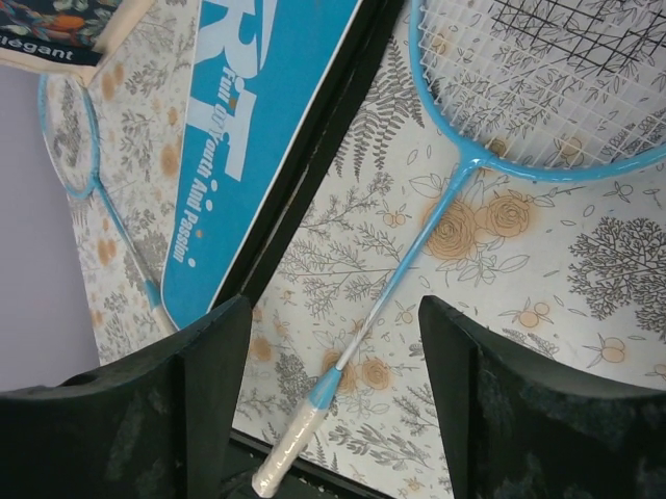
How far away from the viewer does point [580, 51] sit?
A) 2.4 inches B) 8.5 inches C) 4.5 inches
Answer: B
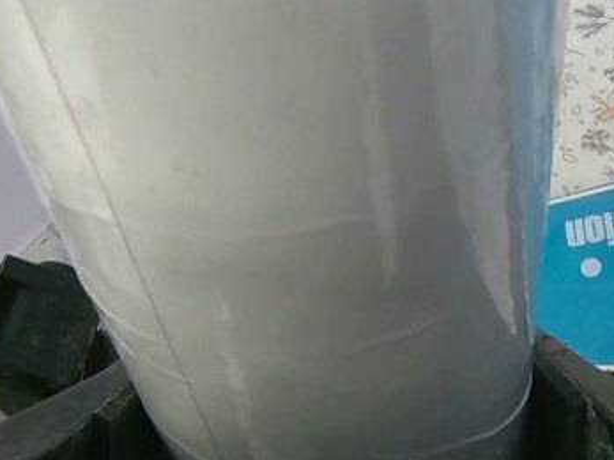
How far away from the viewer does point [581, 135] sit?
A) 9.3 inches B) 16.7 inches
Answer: B
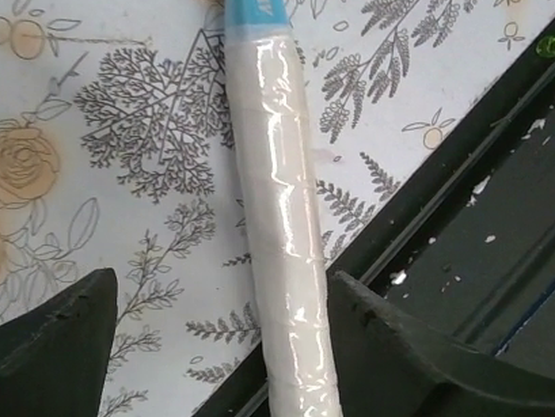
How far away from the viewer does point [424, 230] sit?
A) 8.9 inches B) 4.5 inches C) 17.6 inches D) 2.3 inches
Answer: A
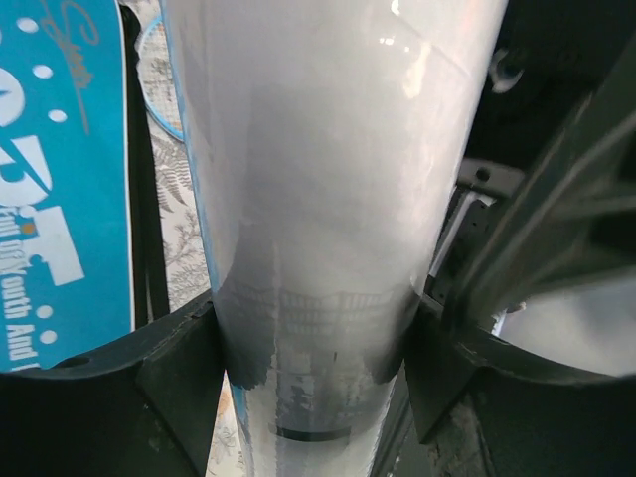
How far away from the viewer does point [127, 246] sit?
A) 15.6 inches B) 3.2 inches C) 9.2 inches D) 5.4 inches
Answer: A
